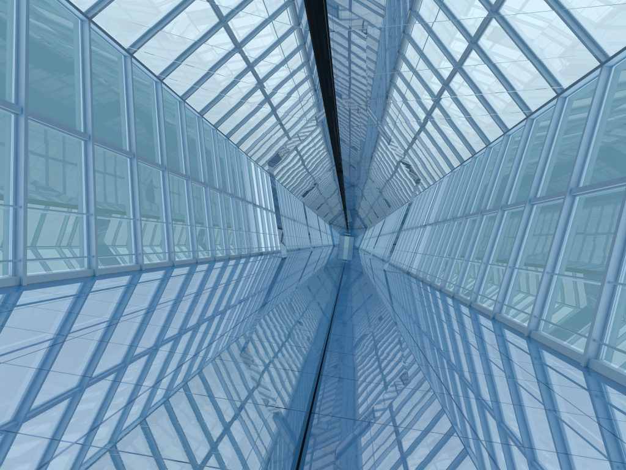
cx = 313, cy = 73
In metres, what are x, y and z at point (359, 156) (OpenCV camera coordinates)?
(1.49, 2.69, 16.73)

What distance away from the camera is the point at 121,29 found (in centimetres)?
984

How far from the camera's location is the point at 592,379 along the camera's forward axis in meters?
5.19

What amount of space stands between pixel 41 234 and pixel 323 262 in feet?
66.2

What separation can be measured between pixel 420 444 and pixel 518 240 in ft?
26.4

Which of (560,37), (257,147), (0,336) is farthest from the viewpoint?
(257,147)

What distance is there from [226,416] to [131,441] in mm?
637

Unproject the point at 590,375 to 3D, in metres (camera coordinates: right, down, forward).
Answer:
(2.90, 3.15, 5.40)

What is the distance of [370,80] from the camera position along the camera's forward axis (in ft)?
29.0

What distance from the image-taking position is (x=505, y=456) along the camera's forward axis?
9.34ft

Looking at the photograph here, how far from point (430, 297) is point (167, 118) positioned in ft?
81.2

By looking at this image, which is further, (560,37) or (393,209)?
(393,209)

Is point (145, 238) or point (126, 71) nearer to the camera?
point (126, 71)

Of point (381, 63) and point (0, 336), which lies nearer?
point (0, 336)

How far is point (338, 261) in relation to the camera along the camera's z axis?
1113 inches

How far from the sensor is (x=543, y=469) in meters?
2.72

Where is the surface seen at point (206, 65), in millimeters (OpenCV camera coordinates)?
(-2130, -168, 10392)

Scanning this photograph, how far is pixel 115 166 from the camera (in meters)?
32.2

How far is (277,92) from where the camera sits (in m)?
10.6

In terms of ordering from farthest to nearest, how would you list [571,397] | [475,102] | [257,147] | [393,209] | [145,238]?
[393,209] > [145,238] > [257,147] > [475,102] > [571,397]

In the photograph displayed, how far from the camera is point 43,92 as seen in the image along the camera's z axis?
39.3 m

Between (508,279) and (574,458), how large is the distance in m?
7.47

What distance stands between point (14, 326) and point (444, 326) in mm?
5816
